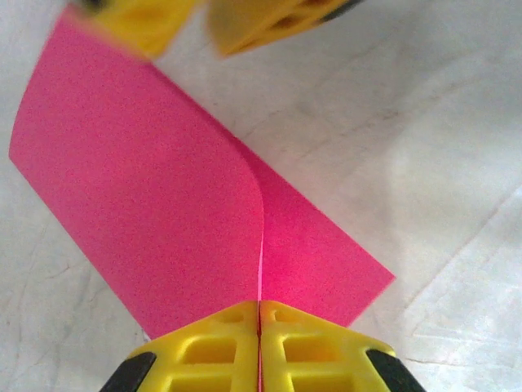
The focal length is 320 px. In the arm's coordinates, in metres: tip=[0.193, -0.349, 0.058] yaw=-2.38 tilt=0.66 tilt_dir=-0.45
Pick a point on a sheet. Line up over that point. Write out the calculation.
Sheet: pixel (164, 205)
Spot straight below the gripper: (285, 297)
Gap right in the picture ≈ -0.058 m
Gap up in the picture ≈ 0.041 m
Picture right, in the arm's axes = (cos(yaw), sin(yaw)) = (cos(-2.38), sin(-2.38)) = (-0.724, -0.690)
Picture up, in the arm's axes = (-sin(yaw), cos(yaw)) = (0.690, -0.724)
Move = gap right × picture right + gap up × picture up = -0.058 × (-0.724, -0.690) + 0.041 × (0.690, -0.724) = (0.070, 0.010) m
New position = tip + move = (0.193, -0.349) + (0.070, 0.010) = (0.263, -0.339) m
Distance to move = √(0.070² + 0.010²) = 0.071 m
Lined up to begin with (within 0.02 m)? 0.071 ≥ 0.02, so no
